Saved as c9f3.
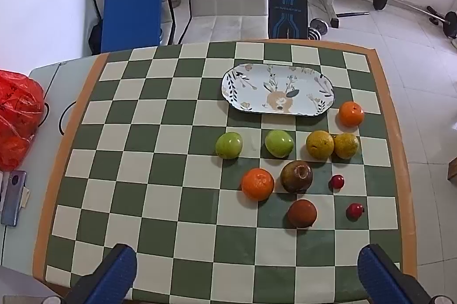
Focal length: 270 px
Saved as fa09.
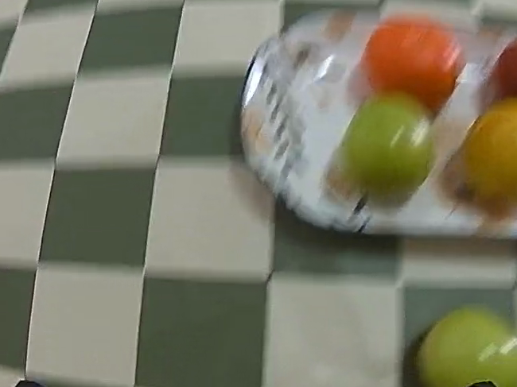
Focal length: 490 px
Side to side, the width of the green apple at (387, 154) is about 5.4 cm.
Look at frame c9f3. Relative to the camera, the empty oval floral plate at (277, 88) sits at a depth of 65.5 cm.
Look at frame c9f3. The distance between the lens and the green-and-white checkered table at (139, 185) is 55.8 cm.
